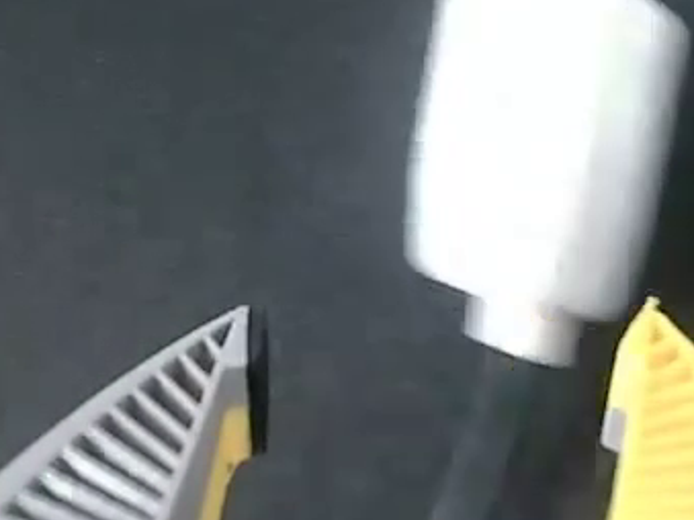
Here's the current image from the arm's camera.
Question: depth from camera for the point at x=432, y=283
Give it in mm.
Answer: 174 mm

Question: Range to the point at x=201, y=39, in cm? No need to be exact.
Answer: 22 cm

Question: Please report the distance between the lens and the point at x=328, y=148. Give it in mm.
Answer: 193 mm

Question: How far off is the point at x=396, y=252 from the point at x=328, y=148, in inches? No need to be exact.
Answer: 1 in

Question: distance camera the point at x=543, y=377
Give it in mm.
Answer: 160 mm

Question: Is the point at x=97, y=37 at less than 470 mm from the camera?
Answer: yes

